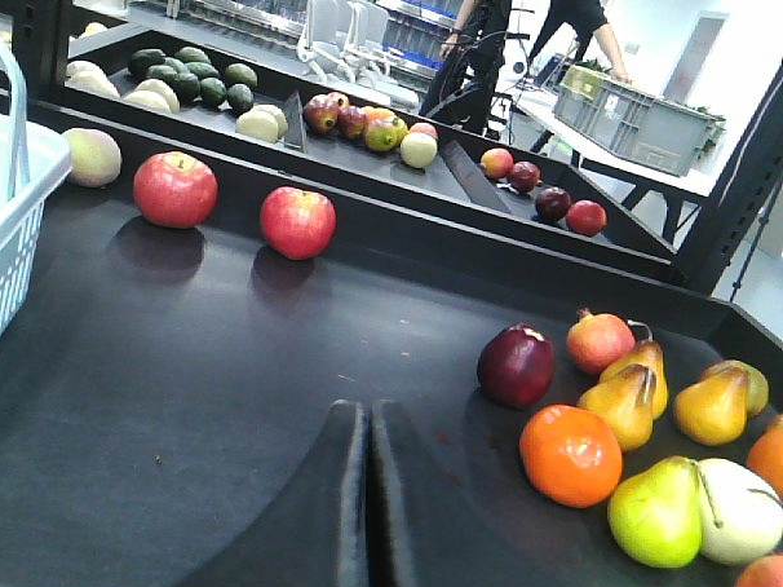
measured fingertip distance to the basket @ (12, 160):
37.2 cm.
